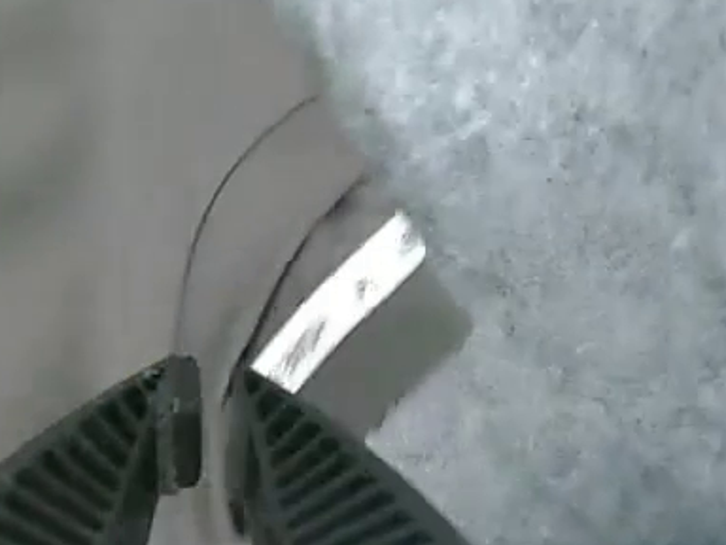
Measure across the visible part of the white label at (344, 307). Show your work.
Actual span ~ 1.2 cm
Edge pixels: (320, 284), (359, 322)
Apparent span = sqrt((359 - 320)**2 + (322 - 284)**2) = 54 px
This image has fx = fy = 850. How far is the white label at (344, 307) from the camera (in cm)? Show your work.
Distance from the camera = focal length * actual span / apparent span = 850 * 1.2 / 54 = 18.9 cm
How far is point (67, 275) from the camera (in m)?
0.194
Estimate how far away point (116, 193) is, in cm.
19.2
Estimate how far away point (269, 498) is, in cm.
10.3
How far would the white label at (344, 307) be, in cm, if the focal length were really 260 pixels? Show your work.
Distance from the camera = focal length * actual span / apparent span = 260 * 1.2 / 54 = 5.8 cm
